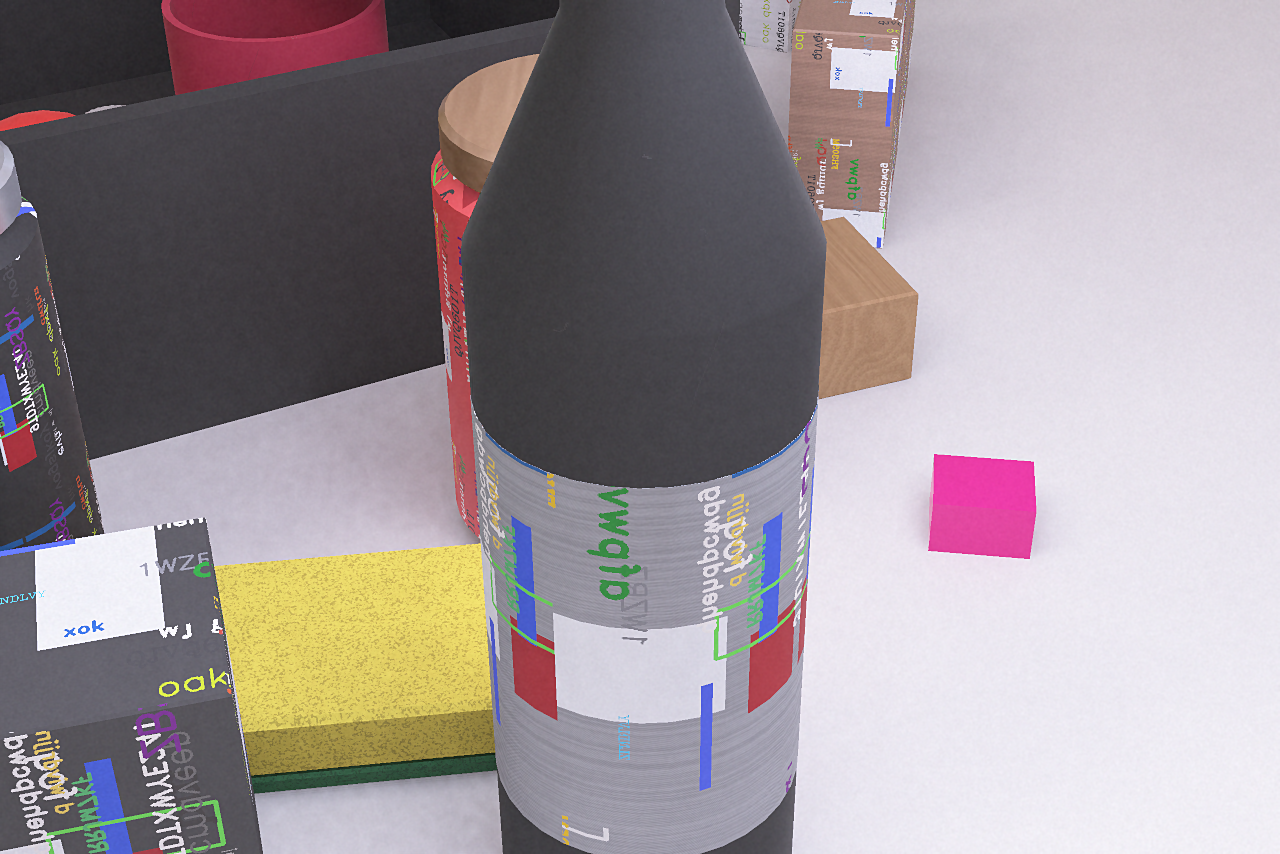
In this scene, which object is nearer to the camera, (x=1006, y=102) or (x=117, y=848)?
(x=117, y=848)

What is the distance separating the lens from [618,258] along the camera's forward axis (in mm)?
363

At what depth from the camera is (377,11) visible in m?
0.71

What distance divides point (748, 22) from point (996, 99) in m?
0.13

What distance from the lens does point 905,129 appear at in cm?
85.1

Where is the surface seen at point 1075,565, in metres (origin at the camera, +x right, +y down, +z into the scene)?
(0.137, 0.044, 0.601)

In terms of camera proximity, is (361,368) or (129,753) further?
(361,368)

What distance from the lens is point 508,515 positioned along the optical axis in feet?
1.34

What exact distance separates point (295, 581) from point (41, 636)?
0.434 feet

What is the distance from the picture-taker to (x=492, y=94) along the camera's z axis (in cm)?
55.1

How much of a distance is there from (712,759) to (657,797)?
0.02 meters

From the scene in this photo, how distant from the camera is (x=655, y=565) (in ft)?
1.31

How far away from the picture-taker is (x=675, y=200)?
36.1 centimetres

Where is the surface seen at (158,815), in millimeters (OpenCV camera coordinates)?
(-108, 87, 427)

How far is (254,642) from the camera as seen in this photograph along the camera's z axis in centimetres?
53.4

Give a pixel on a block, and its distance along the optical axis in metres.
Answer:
(982, 506), 0.595 metres

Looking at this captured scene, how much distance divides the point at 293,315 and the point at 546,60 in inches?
12.18

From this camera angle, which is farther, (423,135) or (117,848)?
(423,135)
